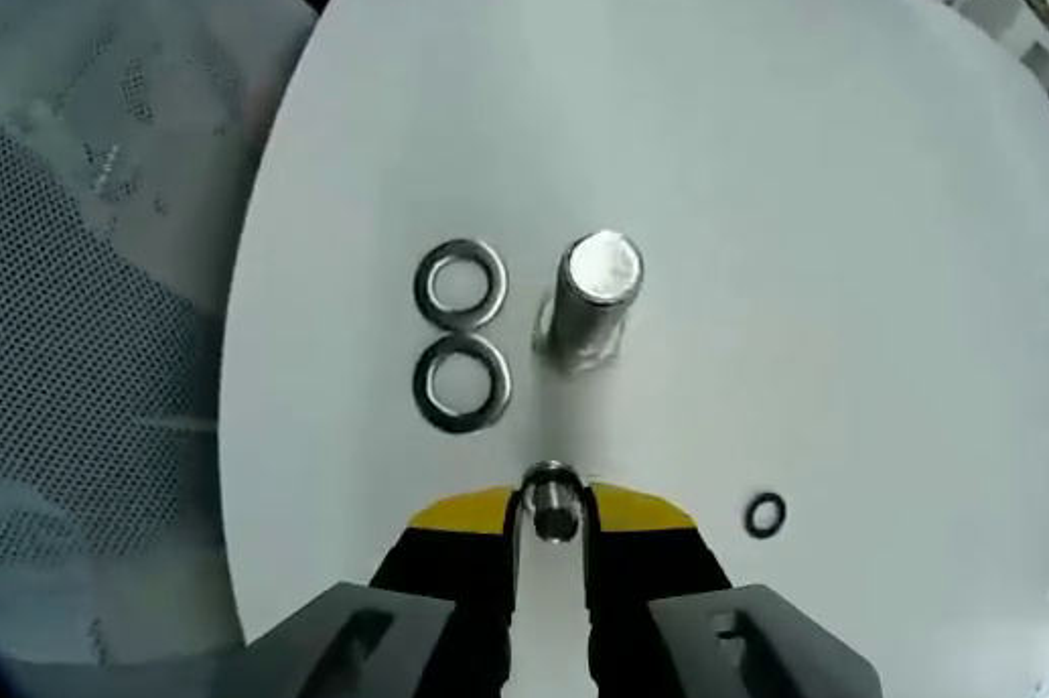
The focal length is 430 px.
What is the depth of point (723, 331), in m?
0.158
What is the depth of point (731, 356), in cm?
15.4
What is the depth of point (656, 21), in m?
0.215
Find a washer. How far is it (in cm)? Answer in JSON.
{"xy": [455, 343], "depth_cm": 15.7}
